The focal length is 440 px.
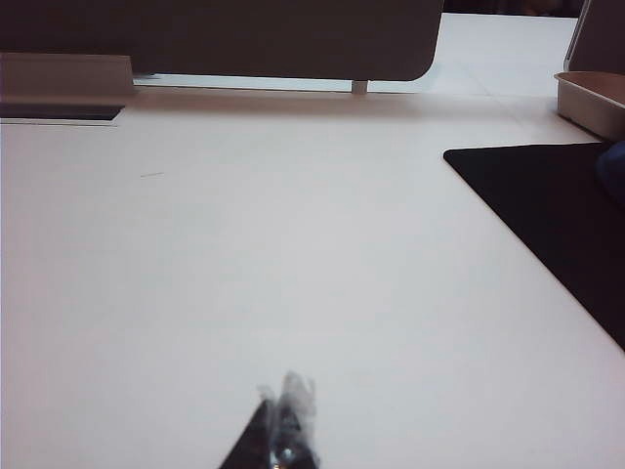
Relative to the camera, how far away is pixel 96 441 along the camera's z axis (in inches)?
8.69

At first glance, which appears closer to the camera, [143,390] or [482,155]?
[143,390]

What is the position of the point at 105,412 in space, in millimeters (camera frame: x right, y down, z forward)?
(-111, 94, 233)

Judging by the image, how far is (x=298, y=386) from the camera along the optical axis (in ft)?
0.82

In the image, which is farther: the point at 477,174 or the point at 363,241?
the point at 477,174

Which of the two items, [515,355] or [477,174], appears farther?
[477,174]

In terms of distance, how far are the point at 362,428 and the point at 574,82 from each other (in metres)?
0.61

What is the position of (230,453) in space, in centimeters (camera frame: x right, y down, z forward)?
(-4.1, 10.4, 21.1)

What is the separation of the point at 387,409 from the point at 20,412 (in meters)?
0.19

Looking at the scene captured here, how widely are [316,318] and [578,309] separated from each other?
0.599 feet

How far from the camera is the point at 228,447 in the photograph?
221 millimetres

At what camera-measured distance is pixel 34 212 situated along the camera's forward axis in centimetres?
38.6

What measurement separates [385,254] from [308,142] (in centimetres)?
22.5

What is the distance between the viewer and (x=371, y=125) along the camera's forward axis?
57.9 cm

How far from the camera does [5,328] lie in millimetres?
277

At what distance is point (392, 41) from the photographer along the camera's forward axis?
62.7 cm

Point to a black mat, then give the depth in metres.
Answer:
(556, 224), 0.394 metres

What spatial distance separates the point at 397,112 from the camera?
620 millimetres
